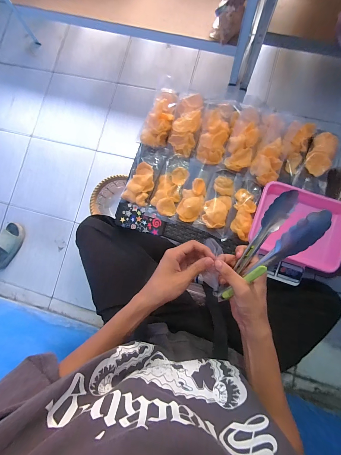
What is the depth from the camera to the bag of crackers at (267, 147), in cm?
61.4
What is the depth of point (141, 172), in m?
0.630
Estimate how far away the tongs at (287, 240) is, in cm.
36.2
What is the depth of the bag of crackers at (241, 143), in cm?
61.4
